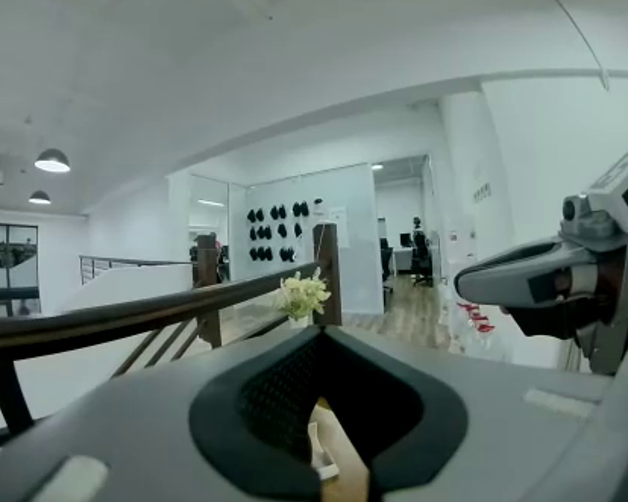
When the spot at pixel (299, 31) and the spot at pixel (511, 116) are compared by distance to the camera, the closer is the spot at pixel (511, 116).
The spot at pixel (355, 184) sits 11.1 feet from the camera.
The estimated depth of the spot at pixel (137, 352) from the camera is 5.1 feet.
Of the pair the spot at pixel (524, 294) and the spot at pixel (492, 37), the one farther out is the spot at pixel (492, 37).
